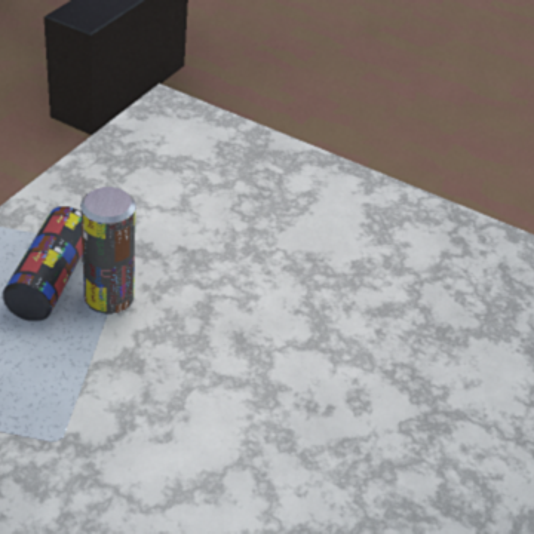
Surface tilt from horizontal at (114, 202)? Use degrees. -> 0 deg
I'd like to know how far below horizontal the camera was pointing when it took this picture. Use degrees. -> 43 deg
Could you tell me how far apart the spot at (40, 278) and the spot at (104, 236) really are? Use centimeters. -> 8.9cm
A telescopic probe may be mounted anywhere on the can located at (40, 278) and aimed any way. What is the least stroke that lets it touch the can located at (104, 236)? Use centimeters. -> 1.6cm
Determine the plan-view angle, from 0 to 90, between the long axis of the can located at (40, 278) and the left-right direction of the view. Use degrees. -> 79 deg
